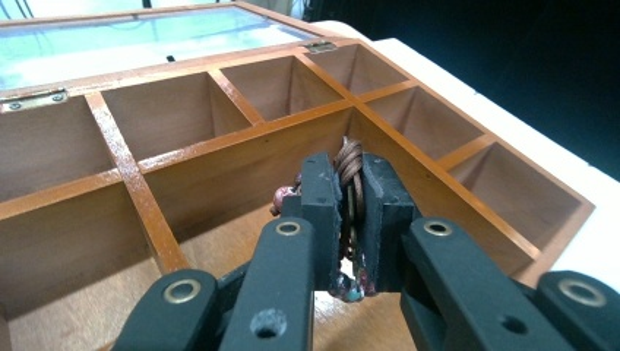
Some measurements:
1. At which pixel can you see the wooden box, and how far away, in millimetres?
x=138, y=198, 120 millimetres
